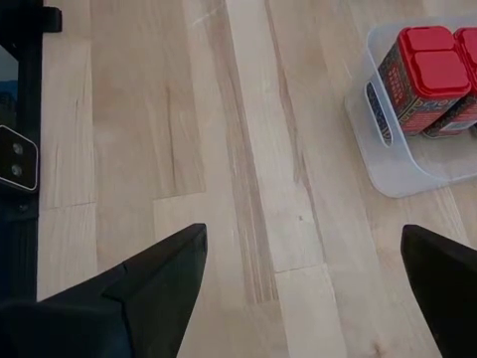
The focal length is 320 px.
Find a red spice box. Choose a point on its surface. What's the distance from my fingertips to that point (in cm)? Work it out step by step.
Where the fingertips would meet: pixel (303, 234), depth ~ 10.9 cm
Red spice box: pixel (421, 69), depth ~ 24.5 cm
Forward = object depth - fingertip depth = 24.5 - 10.9 = 13.6 cm
Right of the fingertips ~ 10.4 cm
Down from the fingertips ~ -10.3 cm
Straight-line distance = sqrt(forward**2 + right**2 + down**2) = sqrt(13.6**2 + 10.4**2 + (-10.3)**2) = 20.0 cm
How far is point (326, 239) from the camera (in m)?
0.286
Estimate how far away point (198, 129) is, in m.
0.304
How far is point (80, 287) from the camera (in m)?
0.062
